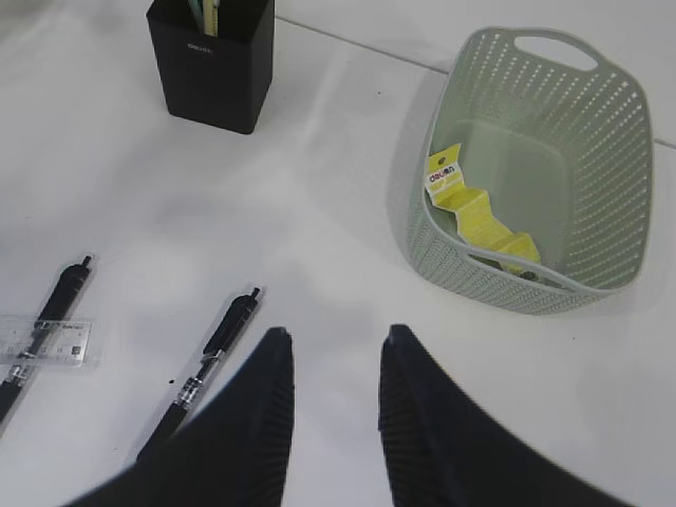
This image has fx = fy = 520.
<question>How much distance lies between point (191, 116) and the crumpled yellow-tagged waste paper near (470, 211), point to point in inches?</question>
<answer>Around 9.7 inches, point to point.</answer>
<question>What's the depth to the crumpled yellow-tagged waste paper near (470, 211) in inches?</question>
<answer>That's 16.6 inches.</answer>
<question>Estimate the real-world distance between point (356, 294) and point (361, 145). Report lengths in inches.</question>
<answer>About 5.5 inches apart.</answer>
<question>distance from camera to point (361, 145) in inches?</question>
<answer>Close to 18.0 inches.</answer>
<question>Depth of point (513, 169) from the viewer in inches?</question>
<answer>18.3 inches from the camera.</answer>
